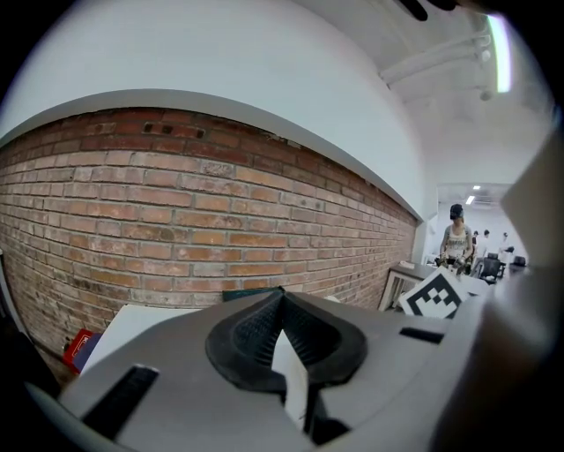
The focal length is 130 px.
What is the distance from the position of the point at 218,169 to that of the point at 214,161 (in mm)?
31

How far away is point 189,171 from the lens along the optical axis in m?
0.37

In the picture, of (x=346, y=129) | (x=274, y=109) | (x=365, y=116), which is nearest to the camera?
(x=274, y=109)

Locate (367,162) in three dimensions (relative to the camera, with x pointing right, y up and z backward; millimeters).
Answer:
(430, 321, -568)

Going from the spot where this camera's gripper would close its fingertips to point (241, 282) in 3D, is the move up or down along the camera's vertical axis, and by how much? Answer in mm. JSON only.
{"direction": "down", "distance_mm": 163}

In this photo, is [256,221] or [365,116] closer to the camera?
[256,221]

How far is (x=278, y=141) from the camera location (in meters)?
0.50

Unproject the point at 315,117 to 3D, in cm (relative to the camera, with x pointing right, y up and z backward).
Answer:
(11.8, 39.6, -40.0)

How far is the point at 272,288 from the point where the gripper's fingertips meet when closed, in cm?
48.6

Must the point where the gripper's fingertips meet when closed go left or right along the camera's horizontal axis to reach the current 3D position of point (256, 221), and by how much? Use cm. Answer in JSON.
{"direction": "left", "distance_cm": 10.4}

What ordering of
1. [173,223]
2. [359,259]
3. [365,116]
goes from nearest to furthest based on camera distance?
1. [173,223]
2. [365,116]
3. [359,259]

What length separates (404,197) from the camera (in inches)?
34.83

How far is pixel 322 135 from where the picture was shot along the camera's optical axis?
1.387 ft

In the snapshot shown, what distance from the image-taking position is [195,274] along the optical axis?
15.91 inches

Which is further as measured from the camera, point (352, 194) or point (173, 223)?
point (352, 194)

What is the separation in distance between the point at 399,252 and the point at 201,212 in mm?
2022

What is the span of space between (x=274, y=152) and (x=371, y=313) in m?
0.56

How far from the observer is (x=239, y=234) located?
0.47m

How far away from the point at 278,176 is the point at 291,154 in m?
0.12

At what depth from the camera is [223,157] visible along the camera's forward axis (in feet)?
1.35

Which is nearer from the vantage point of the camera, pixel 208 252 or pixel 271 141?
pixel 208 252

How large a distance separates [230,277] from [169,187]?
378 millimetres

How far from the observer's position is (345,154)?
1.641ft

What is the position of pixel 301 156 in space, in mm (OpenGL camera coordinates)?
(87, 313, -555)

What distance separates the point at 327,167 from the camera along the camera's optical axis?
631 millimetres

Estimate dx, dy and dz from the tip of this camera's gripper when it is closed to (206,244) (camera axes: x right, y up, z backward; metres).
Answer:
(-0.268, -0.010, -0.308)

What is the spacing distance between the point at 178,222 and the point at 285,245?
0.41m
